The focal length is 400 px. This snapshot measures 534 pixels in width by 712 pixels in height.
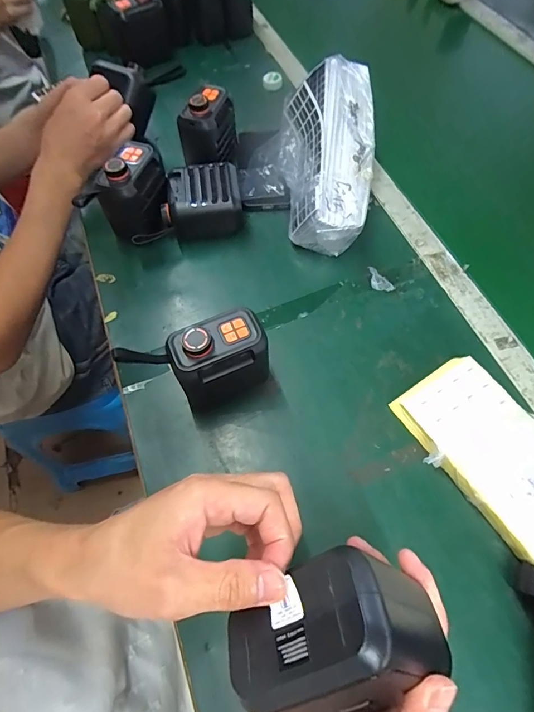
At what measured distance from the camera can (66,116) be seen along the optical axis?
0.476 meters

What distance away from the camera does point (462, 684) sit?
31.0 centimetres

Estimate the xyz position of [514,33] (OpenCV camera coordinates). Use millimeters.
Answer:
(466, -608, 724)

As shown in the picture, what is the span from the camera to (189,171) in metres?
0.503

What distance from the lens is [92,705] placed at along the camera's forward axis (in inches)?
12.14

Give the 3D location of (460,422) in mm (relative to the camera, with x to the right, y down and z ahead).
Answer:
(185, 63, 382)

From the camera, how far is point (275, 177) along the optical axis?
1.849 feet

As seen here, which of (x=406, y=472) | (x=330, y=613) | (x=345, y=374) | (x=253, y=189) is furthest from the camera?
(x=253, y=189)

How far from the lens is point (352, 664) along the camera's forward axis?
0.174 meters

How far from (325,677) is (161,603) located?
3.15 inches

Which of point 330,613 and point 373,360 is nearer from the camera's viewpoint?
point 330,613

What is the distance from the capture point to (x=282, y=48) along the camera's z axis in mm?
671

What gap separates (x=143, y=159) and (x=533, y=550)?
0.551 metres

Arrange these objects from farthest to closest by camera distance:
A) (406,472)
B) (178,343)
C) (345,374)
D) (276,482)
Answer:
(345,374)
(406,472)
(178,343)
(276,482)

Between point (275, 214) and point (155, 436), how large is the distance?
0.327 metres

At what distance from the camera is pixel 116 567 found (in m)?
0.205

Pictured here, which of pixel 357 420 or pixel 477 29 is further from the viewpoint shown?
pixel 477 29

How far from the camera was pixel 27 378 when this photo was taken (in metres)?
0.607

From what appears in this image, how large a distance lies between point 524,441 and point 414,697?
0.256 meters

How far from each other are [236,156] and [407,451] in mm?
483

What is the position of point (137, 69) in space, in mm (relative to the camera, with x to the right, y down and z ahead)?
(-174, -387, 529)

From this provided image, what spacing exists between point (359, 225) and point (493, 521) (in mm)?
336
